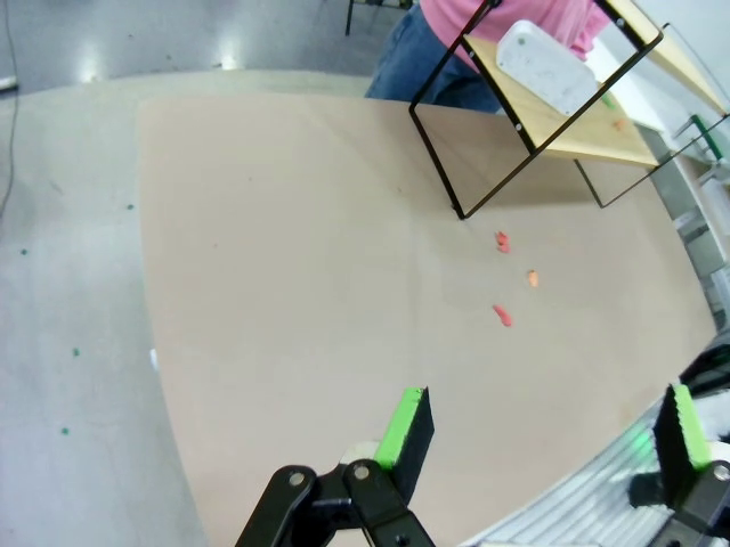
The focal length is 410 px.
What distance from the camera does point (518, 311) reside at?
570 mm

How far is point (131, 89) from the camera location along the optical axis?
47.47 inches

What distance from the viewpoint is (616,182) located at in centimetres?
84.7

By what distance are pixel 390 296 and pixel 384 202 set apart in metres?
0.13

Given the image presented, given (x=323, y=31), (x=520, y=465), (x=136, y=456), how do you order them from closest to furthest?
(x=520, y=465) → (x=136, y=456) → (x=323, y=31)

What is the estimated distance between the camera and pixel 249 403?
34.2cm

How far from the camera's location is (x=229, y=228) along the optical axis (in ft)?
1.32

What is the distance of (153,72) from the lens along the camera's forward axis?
127.6cm

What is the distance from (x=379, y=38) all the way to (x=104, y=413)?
2.30 meters

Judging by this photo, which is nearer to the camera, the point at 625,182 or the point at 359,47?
the point at 625,182

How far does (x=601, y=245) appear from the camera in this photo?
2.400 feet

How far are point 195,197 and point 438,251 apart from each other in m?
0.32

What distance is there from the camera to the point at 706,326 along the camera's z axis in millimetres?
825

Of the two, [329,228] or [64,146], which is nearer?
[329,228]

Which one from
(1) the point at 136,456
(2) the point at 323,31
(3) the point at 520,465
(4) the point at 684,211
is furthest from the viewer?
(2) the point at 323,31

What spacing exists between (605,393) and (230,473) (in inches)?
22.47

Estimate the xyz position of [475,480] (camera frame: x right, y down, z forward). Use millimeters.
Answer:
(118, 216, 436)

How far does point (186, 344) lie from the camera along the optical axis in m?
0.33

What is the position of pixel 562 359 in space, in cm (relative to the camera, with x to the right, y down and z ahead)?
(29.2, 10.0, 58.4)

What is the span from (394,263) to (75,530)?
3.228ft

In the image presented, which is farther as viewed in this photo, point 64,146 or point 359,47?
point 359,47

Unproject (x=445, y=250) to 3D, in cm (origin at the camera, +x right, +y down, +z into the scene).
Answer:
(9.9, -6.1, 55.6)

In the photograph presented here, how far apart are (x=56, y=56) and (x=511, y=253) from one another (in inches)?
68.98
